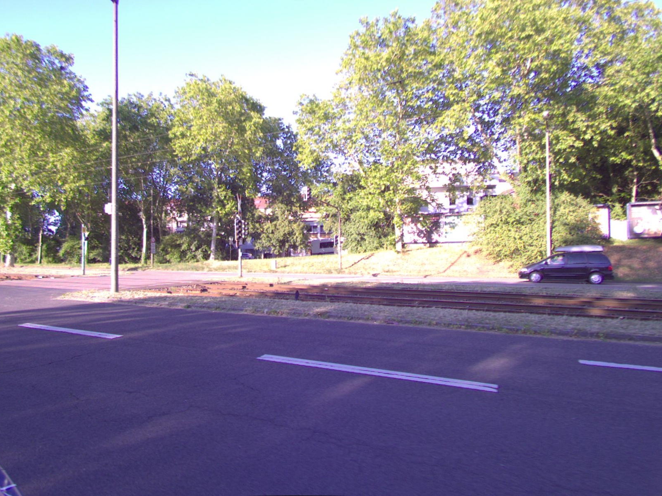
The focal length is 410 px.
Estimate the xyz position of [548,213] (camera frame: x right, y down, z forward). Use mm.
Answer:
(14296, -2250, 28364)

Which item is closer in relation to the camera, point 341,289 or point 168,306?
point 168,306

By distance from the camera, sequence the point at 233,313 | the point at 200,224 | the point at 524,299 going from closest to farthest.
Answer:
the point at 233,313 < the point at 524,299 < the point at 200,224

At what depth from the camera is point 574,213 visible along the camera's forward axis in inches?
1168

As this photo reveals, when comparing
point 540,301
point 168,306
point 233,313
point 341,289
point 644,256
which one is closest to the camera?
point 233,313

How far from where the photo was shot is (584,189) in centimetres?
3847

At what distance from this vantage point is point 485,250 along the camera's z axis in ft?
107

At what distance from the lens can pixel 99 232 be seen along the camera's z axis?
71.3 metres

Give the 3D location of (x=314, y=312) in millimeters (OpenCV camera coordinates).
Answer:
(-386, 1436, 9440)

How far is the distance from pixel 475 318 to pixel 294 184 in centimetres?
4438

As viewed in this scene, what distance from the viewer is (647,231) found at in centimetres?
3452

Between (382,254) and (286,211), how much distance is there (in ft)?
48.3

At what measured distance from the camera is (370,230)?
137ft

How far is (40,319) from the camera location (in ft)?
29.7

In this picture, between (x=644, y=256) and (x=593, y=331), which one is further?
(x=644, y=256)

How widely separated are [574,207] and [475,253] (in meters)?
7.81

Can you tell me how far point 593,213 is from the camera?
3014 centimetres

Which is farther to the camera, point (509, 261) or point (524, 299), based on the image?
point (509, 261)

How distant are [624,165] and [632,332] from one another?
131ft

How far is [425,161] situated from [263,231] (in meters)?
18.5

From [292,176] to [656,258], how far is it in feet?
120

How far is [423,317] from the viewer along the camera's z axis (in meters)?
8.58

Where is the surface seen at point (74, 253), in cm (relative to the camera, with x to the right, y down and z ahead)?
(-3880, 90, 5973)
